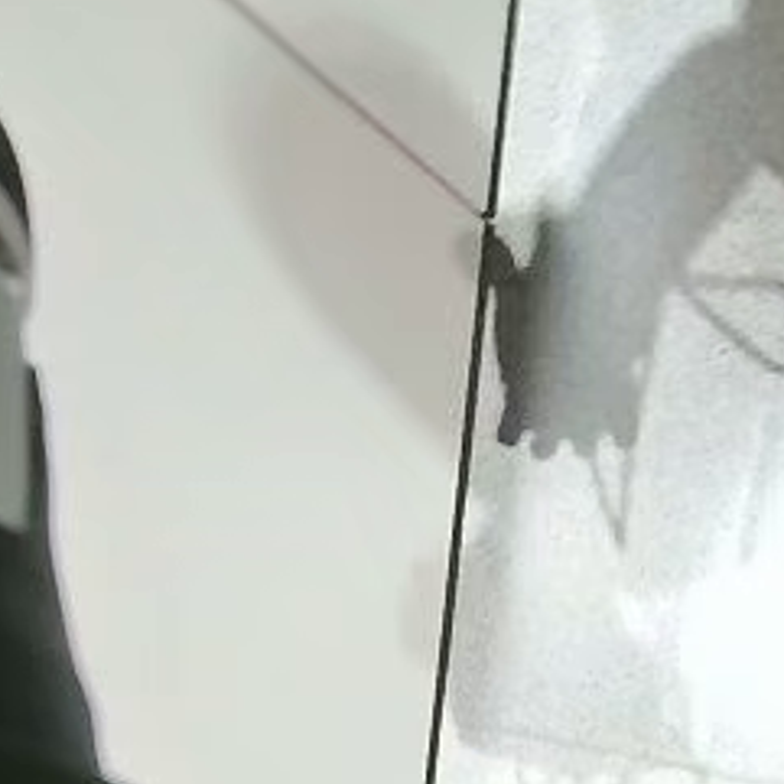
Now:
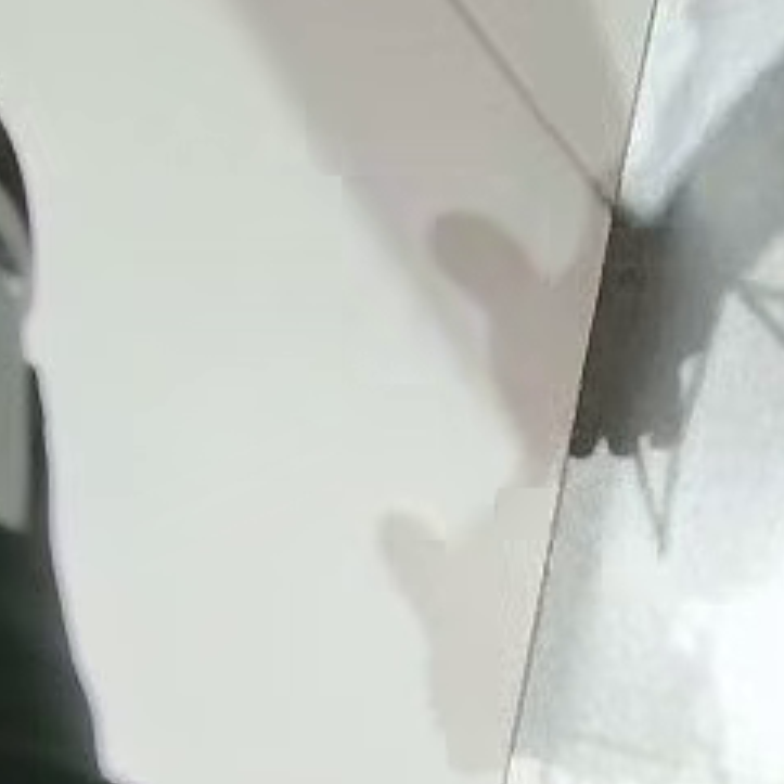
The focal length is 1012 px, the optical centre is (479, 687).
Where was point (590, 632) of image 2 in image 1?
[510, 629]
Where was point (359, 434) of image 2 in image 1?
[224, 462]
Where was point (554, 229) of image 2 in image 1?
[421, 247]
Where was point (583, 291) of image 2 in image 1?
[463, 302]
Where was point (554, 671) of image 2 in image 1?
[479, 669]
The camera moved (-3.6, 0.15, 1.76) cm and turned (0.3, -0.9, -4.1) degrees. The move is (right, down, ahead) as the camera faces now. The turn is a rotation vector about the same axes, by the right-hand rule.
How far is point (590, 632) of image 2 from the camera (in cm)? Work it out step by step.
Match in image 1: (510, 629)
Lens distortion: small
Corrected for the turn = (510, 629) rotated by (-0.3, 0.9, 4.1) degrees = (530, 637)
Disparity in x = 530 - 590 = -60 px
Pixels from centre = 530 - 479 = 51 px
Depth = (focal length × move right - pixels from centre × move ahead) / disparity = (1012 × (-3.6) - 51 × 1.76) / (-60) = (-3643.2 - 89.76) / (-60) = -3732.96 / (-60) = 62.2 cm
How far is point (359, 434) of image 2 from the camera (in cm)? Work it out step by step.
Match in image 1: (224, 462)
Lens distortion: small
Corrected for the turn = (224, 462) rotated by (-0.3, 0.9, 4.1) degrees = (258, 451)
Disparity in x = 258 - 359 = -101 px
Pixels from centre = 258 - 479 = -221 px
Depth = (focal length × move right - pixels from centre × move ahead) / disparity = (1012 × (-3.6) - (-221) × 1.76) / (-101) = (-3643.2 - (-388.96)) / (-101) = -3254.24 / (-101) = 32.2 cm
